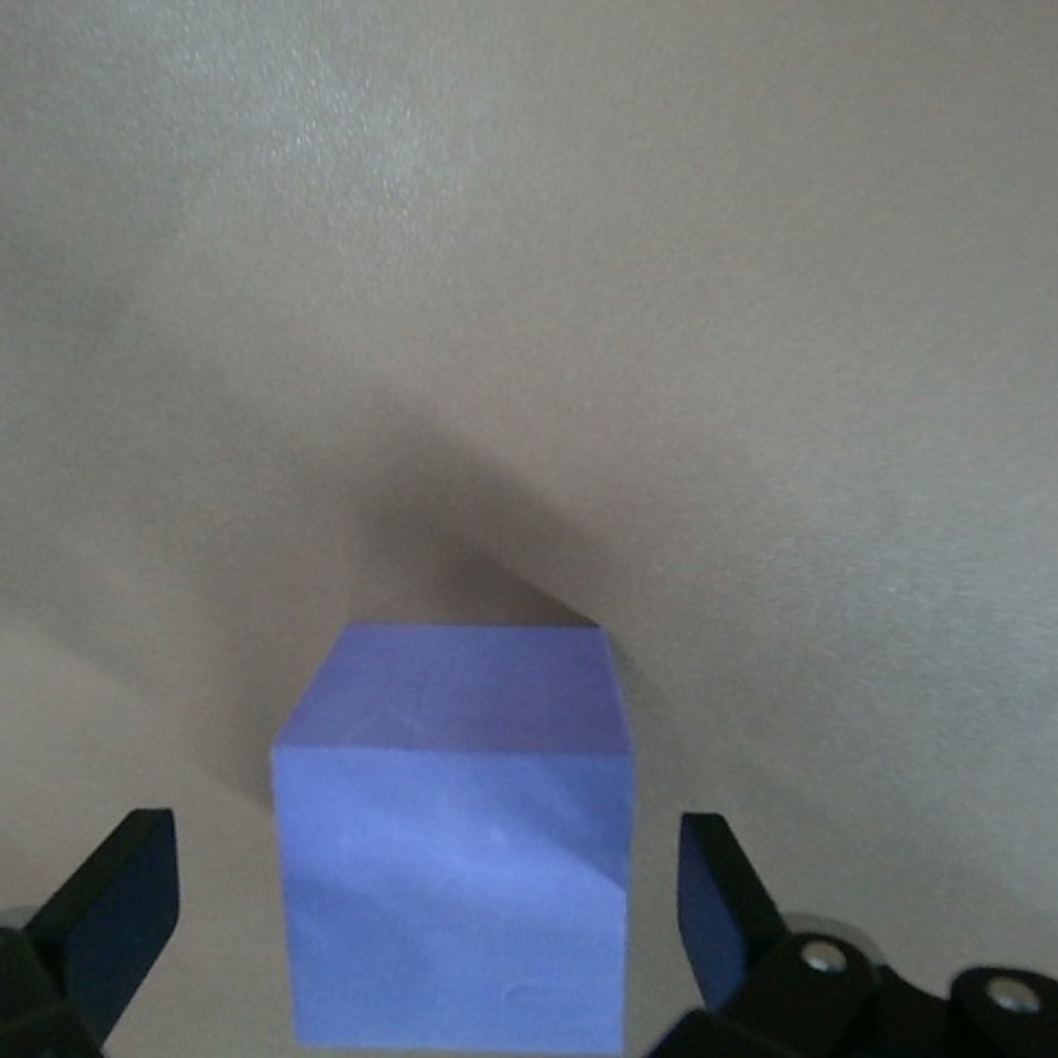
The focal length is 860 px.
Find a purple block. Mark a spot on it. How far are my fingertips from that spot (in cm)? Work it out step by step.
Where the fingertips would meet: at (427, 861), depth ≈ 16.4 cm
Purple block: at (457, 781), depth ≈ 14.0 cm
Forward = object depth − fingertip depth = 14.0 − 16.4 = -2.4 cm
Right of the fingertips ≈ 0.6 cm
Down from the fingertips ≈ -2.3 cm
Straight-line distance = √(forward² + right² + down²) = √((-2.4)² + 0.6² + (-2.3)²) = 3.4 cm
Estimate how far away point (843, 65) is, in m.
0.165
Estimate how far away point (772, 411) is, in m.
0.181
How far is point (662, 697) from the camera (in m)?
0.198
